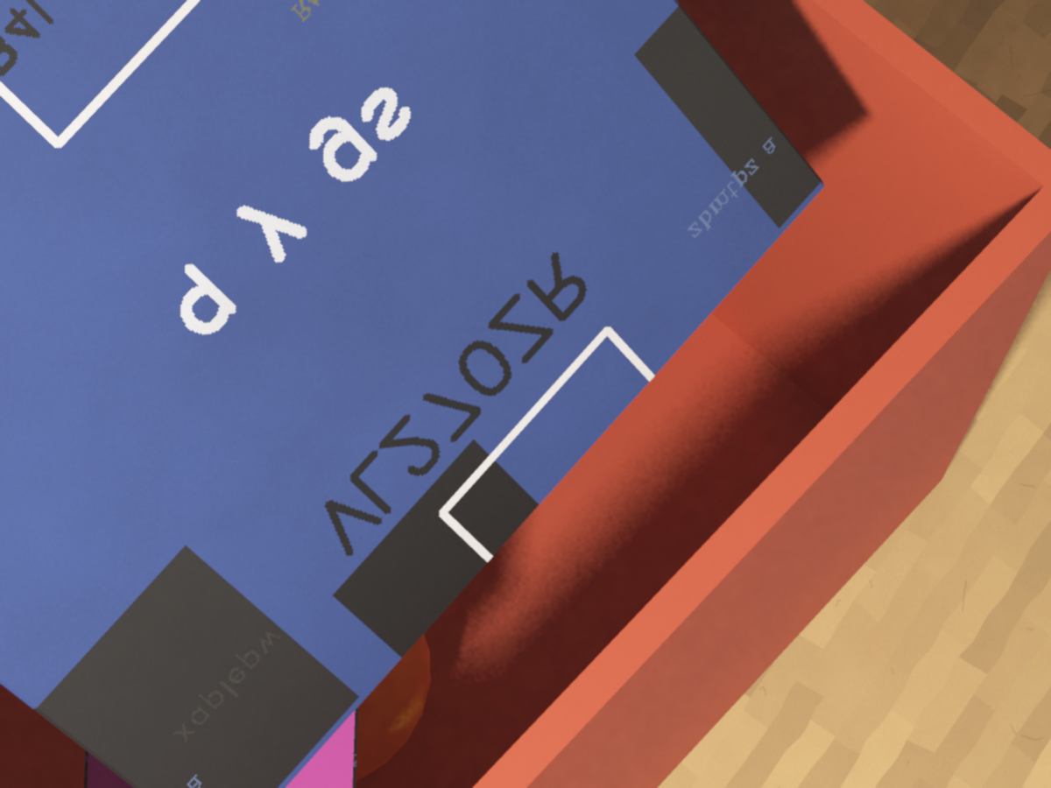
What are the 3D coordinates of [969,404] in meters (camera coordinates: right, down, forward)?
(0.124, 0.003, 0.703)

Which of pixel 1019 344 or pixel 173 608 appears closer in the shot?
pixel 173 608

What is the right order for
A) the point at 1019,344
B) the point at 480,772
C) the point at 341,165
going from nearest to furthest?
the point at 341,165 < the point at 480,772 < the point at 1019,344

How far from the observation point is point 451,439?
553mm

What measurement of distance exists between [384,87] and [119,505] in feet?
0.337

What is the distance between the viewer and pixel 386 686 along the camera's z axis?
27.72 inches

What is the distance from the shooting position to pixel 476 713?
762 millimetres

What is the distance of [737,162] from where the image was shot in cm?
56.6

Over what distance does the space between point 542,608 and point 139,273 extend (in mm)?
293

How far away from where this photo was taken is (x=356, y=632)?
0.556 m

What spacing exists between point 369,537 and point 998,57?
1.247ft

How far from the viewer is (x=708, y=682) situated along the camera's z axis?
2.196ft

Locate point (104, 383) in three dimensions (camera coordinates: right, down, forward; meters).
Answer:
(-0.086, -0.002, 0.511)

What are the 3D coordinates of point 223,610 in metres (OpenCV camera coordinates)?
(-0.065, 0.047, 0.539)

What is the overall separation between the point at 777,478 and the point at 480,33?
0.120 m

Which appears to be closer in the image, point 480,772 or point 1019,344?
point 480,772

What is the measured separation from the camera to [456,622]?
30.39 inches

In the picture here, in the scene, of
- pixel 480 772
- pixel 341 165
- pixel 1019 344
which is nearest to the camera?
pixel 341 165

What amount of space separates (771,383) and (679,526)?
0.186ft

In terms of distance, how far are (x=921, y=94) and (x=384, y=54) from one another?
5.74 inches

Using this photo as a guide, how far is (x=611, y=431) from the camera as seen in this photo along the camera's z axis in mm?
794

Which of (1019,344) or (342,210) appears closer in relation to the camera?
(342,210)

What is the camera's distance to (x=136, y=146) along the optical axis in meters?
0.499
